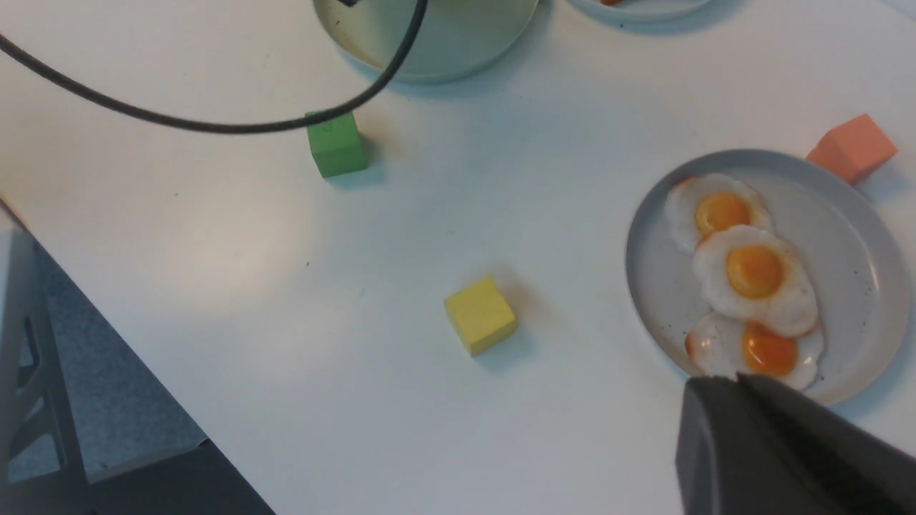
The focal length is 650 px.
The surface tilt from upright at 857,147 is 86 deg.
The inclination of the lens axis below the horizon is 67 deg.
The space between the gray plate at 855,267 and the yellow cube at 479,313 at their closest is 3.4 inches.
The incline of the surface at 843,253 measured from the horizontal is 3 deg.
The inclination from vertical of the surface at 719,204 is 81 deg.
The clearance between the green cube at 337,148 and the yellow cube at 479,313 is 5.3 inches.
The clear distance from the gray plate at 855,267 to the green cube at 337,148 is 7.8 inches.
